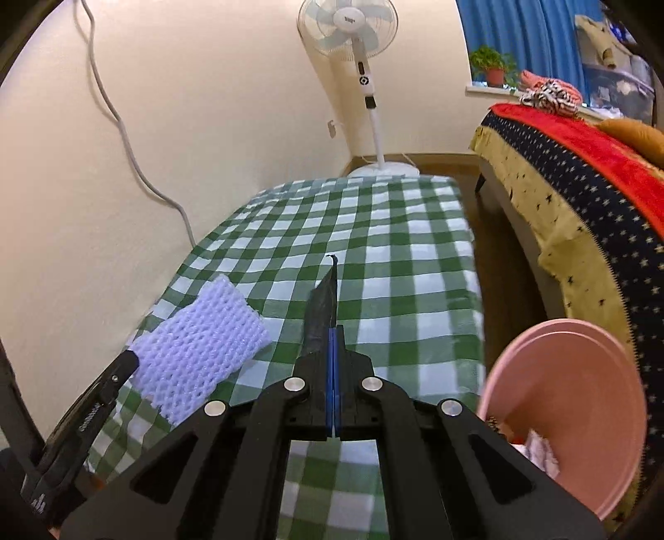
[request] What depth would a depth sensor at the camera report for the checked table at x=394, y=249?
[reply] The estimated depth of the checked table at x=394, y=249 from the camera is 32.6 centimetres.
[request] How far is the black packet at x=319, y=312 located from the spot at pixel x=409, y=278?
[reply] As the crow flies, the black packet at x=319, y=312 to the spot at pixel x=409, y=278 is 17.4 centimetres.
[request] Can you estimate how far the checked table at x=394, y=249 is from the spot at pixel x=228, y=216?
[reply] The Euclidean distance from the spot at pixel x=228, y=216 to the checked table at x=394, y=249 measures 39.6 centimetres.
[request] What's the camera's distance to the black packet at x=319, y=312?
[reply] The black packet at x=319, y=312 lies at roughly 13.7 centimetres from the camera.
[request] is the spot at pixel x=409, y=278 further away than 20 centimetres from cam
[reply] Yes
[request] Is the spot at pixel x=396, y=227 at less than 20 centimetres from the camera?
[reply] No
